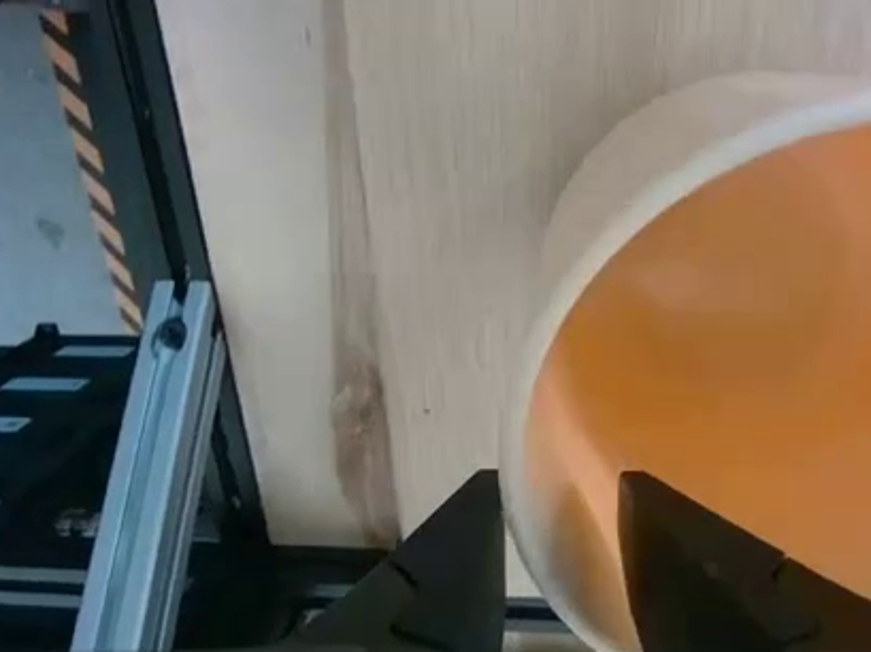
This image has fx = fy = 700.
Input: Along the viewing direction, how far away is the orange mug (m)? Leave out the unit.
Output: 0.178
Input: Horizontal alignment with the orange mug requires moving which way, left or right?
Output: right
